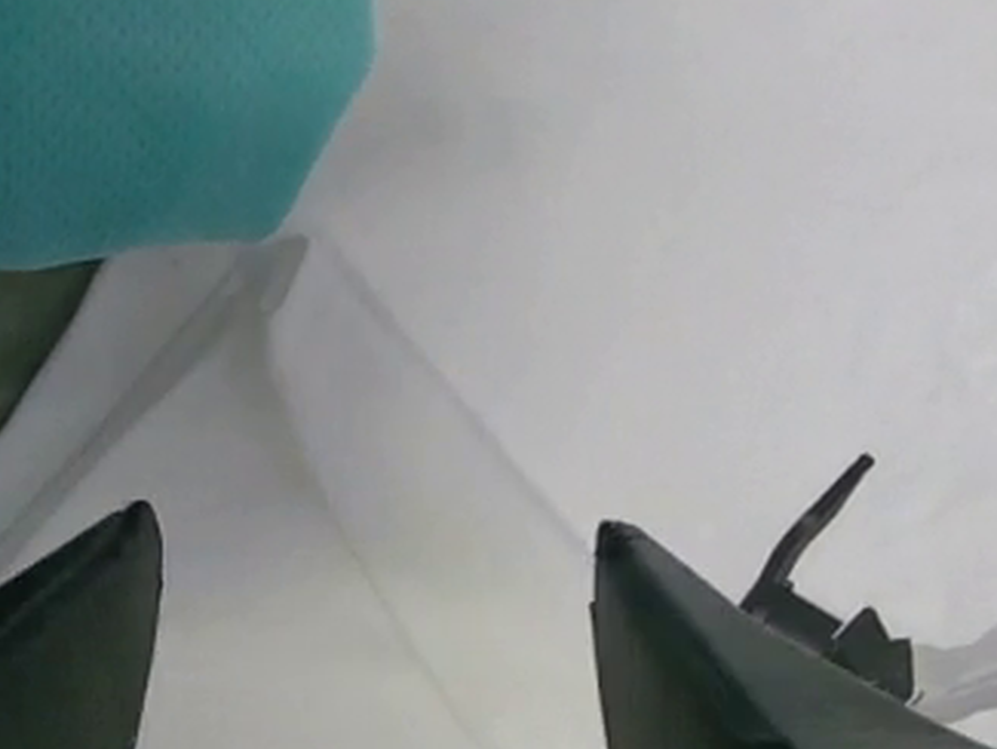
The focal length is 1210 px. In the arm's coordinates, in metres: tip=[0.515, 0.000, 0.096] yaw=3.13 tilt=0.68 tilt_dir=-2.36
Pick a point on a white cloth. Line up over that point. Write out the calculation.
White cloth: at (817, 118)
Going straight down, the gripper lands at: (172, 343)
Error right in the picture ≈ 0.148 m
Error up in the picture ≈ 0.028 m
Picture right, in the arm's axes = (cos(yaw), sin(yaw)) = (cos(3.13), sin(3.13)) = (-1.000, 0.012)
Picture up, in the arm's axes = (-sin(yaw), cos(yaw)) = (-0.012, -1.000)
Move = error right · picture right + error up · picture up = 0.148 · (-1.000, 0.012) + 0.028 · (-0.012, -1.000) = (-0.148, -0.026) m
New position = tip + move = (0.515, 0.000) + (-0.148, -0.026) = (0.367, -0.026) m
Length of the move = √((-0.148)² + (-0.026)²) = 0.150 m
Lined up to begin with (within 0.02 m)? 0.150 ≥ 0.02, so no
